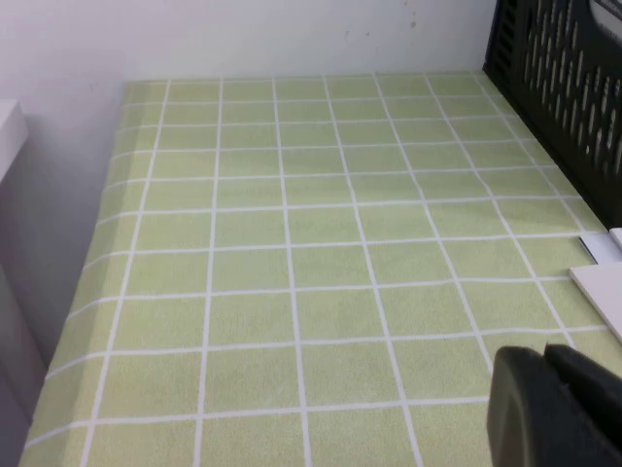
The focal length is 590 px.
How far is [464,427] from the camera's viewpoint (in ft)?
0.898

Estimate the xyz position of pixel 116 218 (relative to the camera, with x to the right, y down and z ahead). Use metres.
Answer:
(-0.128, -0.014, 0.387)

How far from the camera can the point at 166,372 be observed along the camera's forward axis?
11.44 inches

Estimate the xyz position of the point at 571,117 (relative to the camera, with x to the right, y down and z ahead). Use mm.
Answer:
(187, -89, 431)

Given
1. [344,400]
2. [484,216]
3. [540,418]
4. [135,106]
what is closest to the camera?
[540,418]

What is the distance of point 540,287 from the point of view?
1.139 feet

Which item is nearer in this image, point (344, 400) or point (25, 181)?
point (344, 400)

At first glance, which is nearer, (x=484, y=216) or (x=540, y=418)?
(x=540, y=418)

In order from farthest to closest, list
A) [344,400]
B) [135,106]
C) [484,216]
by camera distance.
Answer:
[135,106], [484,216], [344,400]

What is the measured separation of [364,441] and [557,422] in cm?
19.2

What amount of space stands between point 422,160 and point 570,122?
0.108 metres

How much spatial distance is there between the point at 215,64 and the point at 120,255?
25.7cm

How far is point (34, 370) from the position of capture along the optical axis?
66.7 cm

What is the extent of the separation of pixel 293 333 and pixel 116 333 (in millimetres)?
92

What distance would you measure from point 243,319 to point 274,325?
17 millimetres

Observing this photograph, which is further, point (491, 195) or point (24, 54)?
point (24, 54)

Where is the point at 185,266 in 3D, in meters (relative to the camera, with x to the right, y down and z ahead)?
(-0.075, 0.015, 0.351)

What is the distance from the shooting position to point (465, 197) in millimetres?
416

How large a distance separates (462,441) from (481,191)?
20.6 cm

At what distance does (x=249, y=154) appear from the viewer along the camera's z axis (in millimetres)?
452

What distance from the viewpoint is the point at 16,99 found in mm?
526

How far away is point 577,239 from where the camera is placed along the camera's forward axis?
38.2 cm

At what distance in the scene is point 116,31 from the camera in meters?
0.516
